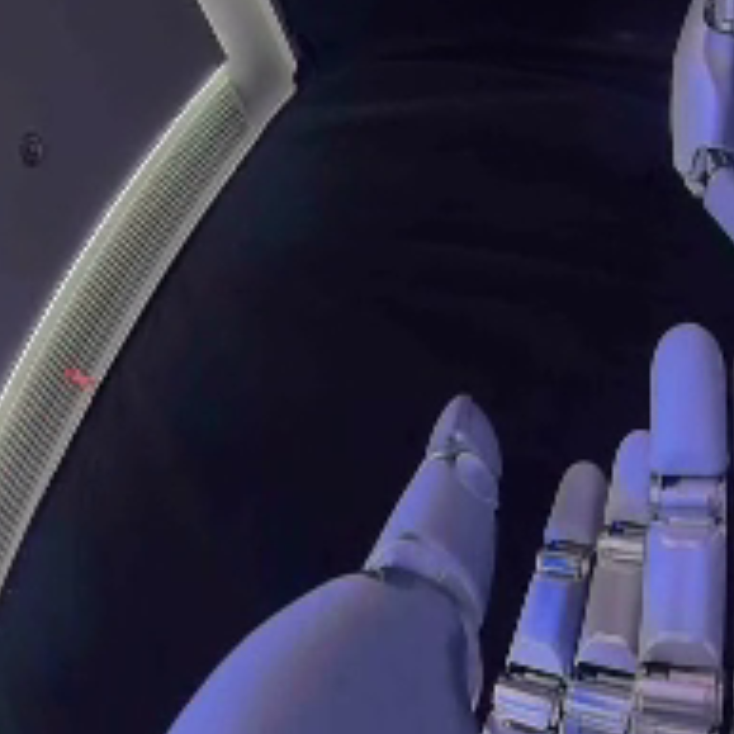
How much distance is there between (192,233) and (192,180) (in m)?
0.14

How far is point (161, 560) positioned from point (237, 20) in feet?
4.49

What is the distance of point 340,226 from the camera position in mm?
1118

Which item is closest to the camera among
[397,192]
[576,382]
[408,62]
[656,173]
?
[576,382]

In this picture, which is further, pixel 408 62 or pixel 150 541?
pixel 408 62

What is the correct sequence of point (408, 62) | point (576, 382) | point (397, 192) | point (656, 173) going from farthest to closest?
point (408, 62) > point (397, 192) > point (656, 173) > point (576, 382)

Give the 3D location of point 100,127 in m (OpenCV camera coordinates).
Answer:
(-0.756, -0.596, 1.405)

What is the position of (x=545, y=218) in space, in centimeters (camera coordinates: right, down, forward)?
(29.7, -21.7, 86.8)

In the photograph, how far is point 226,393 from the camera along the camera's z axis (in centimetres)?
102.1

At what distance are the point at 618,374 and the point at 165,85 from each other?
144.8 centimetres

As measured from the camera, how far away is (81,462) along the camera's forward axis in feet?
3.92

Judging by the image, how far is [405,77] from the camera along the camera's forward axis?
1.36 m

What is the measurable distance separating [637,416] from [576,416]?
81 mm

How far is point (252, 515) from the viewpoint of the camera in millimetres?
830

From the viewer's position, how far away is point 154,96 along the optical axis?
148.5cm

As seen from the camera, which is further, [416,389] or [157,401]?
[157,401]

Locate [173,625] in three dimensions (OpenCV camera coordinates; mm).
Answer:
(-340, 331, 799)

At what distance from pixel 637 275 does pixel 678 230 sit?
0.359 ft

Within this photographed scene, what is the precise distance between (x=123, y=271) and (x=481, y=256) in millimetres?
995

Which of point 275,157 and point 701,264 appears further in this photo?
point 275,157

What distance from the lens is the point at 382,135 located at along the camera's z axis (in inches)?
48.97

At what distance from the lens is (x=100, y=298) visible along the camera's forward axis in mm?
1353

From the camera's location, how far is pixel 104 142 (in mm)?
1409
